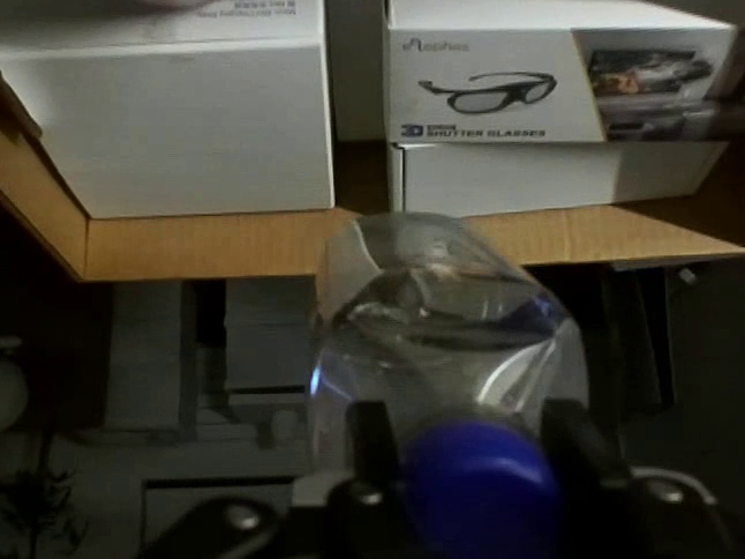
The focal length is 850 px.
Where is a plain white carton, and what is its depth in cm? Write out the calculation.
Pixel: (172, 96)
Opposite edges: (16, 92), (325, 79)
Size in the image = √((325 - 16)² + (92 - 79)²) = 309 px
Actual size ≈ 13.7 cm
Distance = focal length · actual size / size in the image = 850 · 13.7 / 309 = 37.7 cm
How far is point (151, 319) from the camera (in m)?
3.274
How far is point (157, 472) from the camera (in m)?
3.453
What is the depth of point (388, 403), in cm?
16.3
